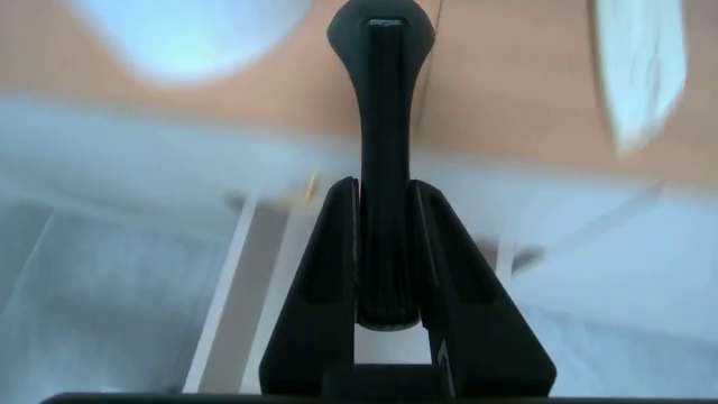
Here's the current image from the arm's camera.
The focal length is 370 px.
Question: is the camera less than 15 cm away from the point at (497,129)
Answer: no

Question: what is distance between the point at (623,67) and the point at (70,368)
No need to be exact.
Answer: 126 cm

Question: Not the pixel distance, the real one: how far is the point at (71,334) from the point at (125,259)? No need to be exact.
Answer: 22 cm

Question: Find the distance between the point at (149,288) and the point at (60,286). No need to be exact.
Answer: 26 cm

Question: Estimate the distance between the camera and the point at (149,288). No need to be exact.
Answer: 99 cm

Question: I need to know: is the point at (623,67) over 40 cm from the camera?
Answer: no

